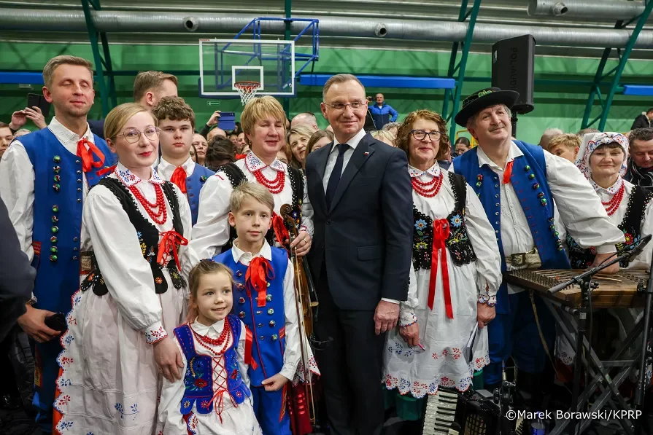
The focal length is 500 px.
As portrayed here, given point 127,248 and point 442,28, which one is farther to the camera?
point 442,28

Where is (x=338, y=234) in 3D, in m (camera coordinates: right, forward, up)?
(0.06, 2.48, -0.09)

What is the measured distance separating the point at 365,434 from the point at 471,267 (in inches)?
40.8

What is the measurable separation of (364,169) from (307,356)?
0.95 m

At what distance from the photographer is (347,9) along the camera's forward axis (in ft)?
31.8

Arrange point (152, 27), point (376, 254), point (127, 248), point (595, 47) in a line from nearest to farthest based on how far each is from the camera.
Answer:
point (127, 248) < point (376, 254) < point (152, 27) < point (595, 47)

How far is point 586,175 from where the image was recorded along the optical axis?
10.4 feet

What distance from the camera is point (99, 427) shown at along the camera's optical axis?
2.20 meters

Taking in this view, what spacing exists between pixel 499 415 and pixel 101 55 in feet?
31.0

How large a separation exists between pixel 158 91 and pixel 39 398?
1.97m

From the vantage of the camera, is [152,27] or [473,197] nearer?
[473,197]

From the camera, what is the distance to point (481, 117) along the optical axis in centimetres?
290

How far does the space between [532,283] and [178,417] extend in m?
1.80

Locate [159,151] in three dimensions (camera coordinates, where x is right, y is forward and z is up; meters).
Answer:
(-1.03, 3.10, 0.41)

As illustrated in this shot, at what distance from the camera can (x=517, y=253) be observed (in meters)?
2.86

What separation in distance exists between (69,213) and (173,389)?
105 centimetres

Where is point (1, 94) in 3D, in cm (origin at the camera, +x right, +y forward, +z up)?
(-608, 938, 231)

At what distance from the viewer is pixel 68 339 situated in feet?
7.40

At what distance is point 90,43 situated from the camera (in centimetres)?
917

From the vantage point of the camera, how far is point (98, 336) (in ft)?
6.98

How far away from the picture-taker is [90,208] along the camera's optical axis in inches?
83.0

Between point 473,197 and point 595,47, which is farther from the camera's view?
point 595,47

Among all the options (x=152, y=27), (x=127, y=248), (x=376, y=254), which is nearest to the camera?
(x=127, y=248)
